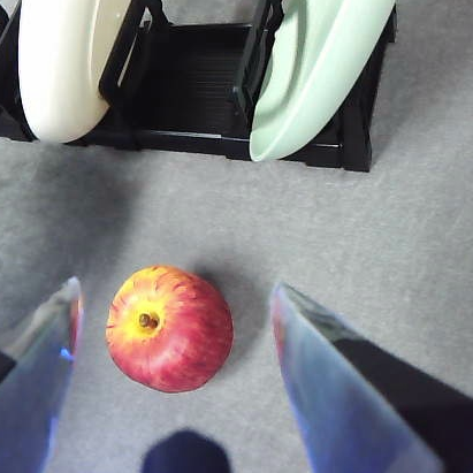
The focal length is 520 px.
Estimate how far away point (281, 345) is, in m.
0.122
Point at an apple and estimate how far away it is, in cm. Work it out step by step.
Position in the image: (170, 325)
Endpoints: (110, 306), (228, 353)
Size in the image = sqrt((228 - 110)^2 + (353 - 306)^2) = 127 px
True size ≈ 7.2 cm
Depth = focal length * true size / size in the image = 520 * 7.2 / 127 = 29.5 cm
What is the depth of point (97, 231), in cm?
40.0
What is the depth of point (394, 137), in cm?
34.3
